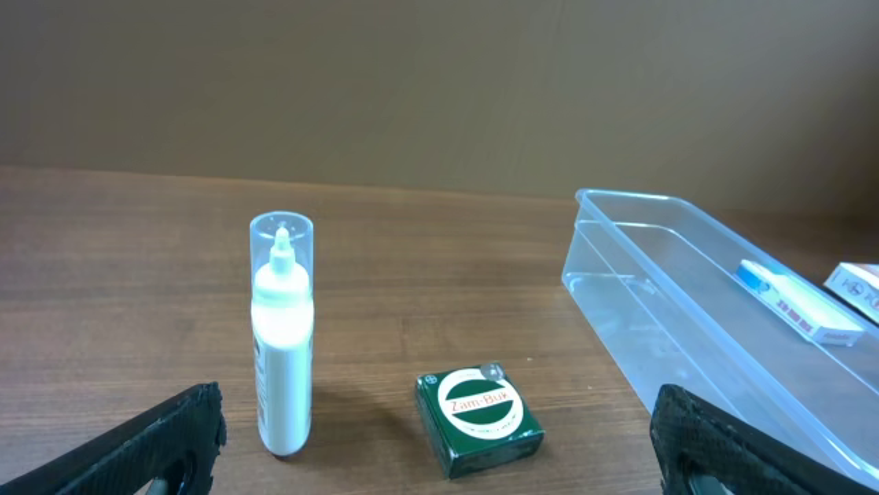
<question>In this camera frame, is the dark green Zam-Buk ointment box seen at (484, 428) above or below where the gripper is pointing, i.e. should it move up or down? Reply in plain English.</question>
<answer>The gripper, to aim squarely at the dark green Zam-Buk ointment box, must move in the image down.</answer>
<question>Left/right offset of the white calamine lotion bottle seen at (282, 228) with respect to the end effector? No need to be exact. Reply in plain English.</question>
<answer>Seen from the wrist camera, the white calamine lotion bottle is offset from the fingertips by 75 millimetres to the left.</answer>
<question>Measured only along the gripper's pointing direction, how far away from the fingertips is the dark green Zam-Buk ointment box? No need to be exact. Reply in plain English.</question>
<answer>The fingertips would come level with the dark green Zam-Buk ointment box after a forward move of 124 millimetres.</answer>
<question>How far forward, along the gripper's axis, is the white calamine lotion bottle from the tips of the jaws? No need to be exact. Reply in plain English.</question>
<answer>Projected onto the approach axis, the distance from the fingertips to the white calamine lotion bottle comes to 124 millimetres.</answer>
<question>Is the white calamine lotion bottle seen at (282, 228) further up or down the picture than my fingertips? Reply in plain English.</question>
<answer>In the picture, the white calamine lotion bottle seen at (282, 228) appears further up.</answer>
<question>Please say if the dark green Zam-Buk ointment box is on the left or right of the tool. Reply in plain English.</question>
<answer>With the gripper as reference, the dark green Zam-Buk ointment box sits to the right.</answer>
